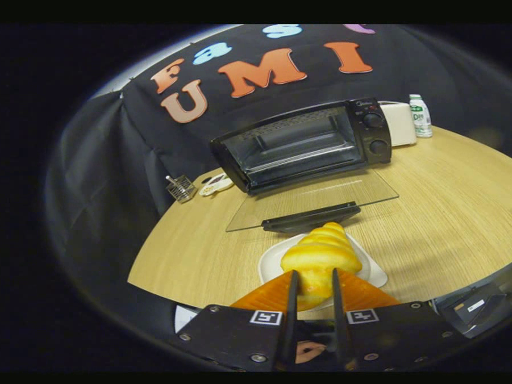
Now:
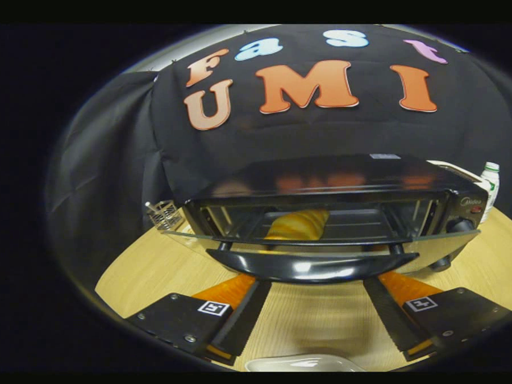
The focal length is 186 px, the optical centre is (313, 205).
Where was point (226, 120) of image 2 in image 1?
[206, 109]
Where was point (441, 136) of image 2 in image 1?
[385, 84]
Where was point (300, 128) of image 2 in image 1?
[268, 101]
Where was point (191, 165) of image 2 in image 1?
[182, 156]
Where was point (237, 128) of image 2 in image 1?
[216, 113]
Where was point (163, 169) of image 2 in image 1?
[162, 164]
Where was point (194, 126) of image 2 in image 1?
[178, 121]
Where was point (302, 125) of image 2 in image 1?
[269, 99]
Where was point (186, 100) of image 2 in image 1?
[162, 104]
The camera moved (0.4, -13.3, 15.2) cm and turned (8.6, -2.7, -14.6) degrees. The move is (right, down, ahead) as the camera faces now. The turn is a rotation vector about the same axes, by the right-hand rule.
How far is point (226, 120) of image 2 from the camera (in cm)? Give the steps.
In image 1: (206, 109)
Lens distortion: too large to triangulate
Depth by eye ≈ 67.7 cm
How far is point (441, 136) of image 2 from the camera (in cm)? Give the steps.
In image 1: (385, 84)
Lens distortion: too large to triangulate
Depth by eye ≈ 59.1 cm
